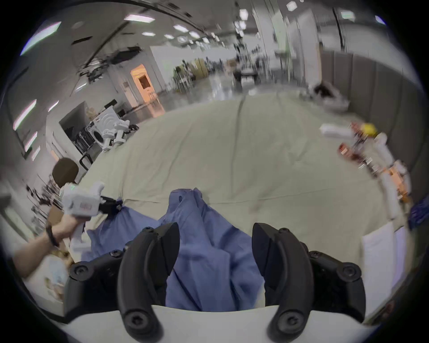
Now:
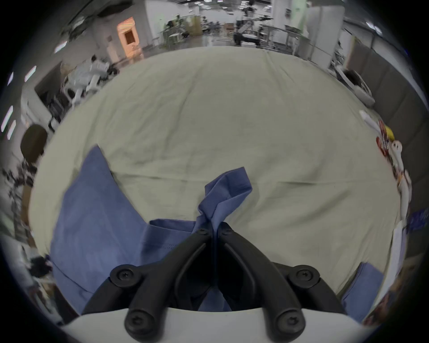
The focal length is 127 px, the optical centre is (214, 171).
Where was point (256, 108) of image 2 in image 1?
[207, 163]
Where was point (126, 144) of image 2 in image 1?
[145, 187]
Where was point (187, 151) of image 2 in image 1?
[170, 191]
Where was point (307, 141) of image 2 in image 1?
[233, 178]
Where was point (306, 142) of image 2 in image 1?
[232, 179]
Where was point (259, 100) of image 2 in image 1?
[212, 156]
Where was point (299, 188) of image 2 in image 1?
[217, 206]
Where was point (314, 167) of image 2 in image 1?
[232, 194]
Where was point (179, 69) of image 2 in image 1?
[175, 133]
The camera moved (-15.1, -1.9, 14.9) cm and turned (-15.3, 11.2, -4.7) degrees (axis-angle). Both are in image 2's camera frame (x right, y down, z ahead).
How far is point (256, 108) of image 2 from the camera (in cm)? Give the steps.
In image 1: (207, 163)
Lens distortion: too large to triangulate
Depth ≈ 18.6 cm
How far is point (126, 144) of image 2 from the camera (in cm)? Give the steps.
In image 1: (145, 187)
Lens distortion: too large to triangulate
Depth ≈ 17.2 cm
